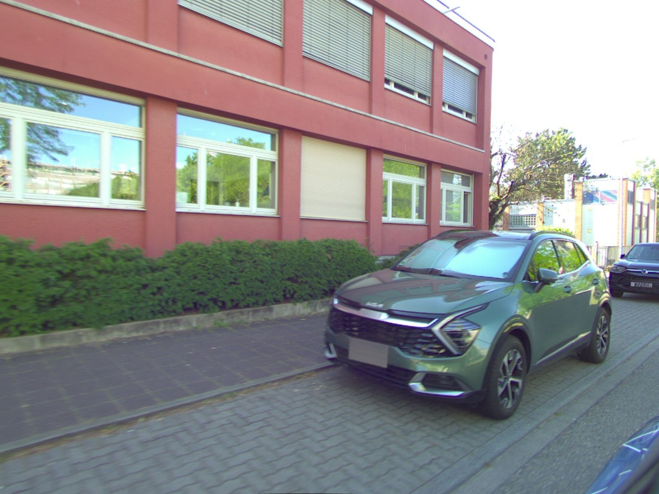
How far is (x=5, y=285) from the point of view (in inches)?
172

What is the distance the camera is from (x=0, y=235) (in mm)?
5740

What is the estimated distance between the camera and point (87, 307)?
5036 mm

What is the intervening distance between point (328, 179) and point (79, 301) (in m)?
6.57

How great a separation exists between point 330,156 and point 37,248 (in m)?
6.79

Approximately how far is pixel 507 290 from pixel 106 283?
15.4 ft

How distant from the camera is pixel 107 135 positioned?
6.76 m

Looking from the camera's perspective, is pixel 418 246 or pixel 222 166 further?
pixel 222 166

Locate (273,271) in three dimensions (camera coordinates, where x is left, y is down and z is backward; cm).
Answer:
(96, 41, -697)

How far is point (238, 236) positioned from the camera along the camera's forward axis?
853cm

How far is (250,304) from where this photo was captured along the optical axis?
22.4 feet

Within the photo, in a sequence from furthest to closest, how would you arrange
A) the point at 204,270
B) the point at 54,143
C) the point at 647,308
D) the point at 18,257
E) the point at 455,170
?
the point at 455,170 > the point at 54,143 > the point at 647,308 > the point at 204,270 > the point at 18,257

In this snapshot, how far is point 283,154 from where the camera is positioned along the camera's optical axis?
913 cm

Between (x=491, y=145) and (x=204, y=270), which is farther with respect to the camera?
(x=491, y=145)

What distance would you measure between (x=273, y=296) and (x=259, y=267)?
23.9 inches

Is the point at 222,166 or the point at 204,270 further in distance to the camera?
the point at 222,166

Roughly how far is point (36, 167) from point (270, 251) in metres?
7.86

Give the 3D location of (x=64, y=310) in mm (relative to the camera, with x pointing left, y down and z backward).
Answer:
(3245, 748, -4850)

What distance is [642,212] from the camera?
33.9 metres

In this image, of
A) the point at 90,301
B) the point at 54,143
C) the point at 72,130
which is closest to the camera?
the point at 90,301

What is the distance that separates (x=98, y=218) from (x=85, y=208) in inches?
9.3

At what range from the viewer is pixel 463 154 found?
14233 mm

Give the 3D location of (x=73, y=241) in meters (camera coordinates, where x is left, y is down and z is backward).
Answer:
(4.08, -0.09, -6.31)
